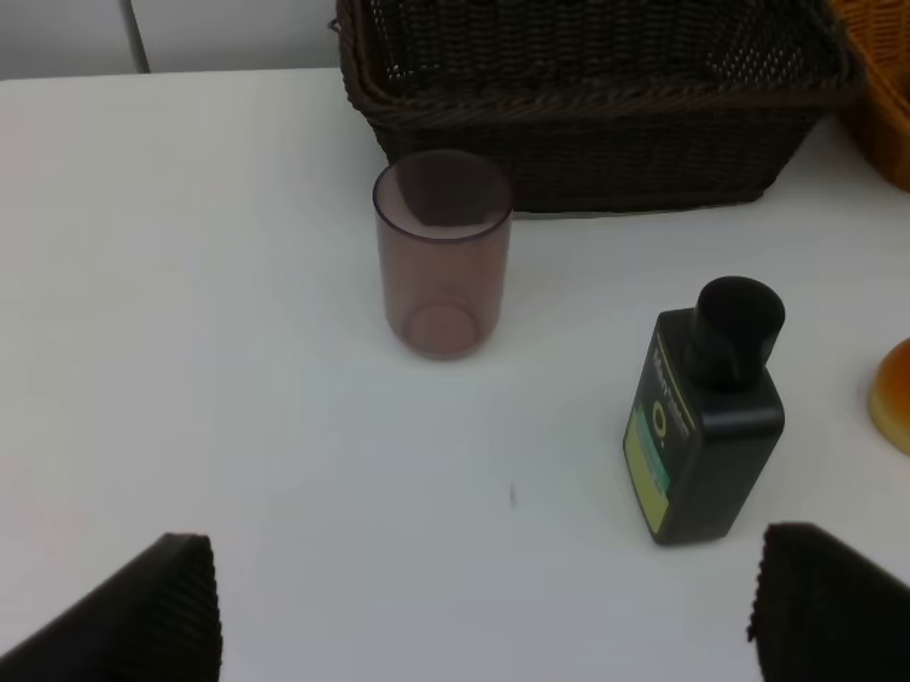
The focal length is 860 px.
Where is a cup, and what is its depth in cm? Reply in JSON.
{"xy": [442, 255], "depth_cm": 40.3}
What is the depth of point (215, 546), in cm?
39.8
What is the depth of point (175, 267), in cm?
50.9
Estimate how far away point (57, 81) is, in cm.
61.9
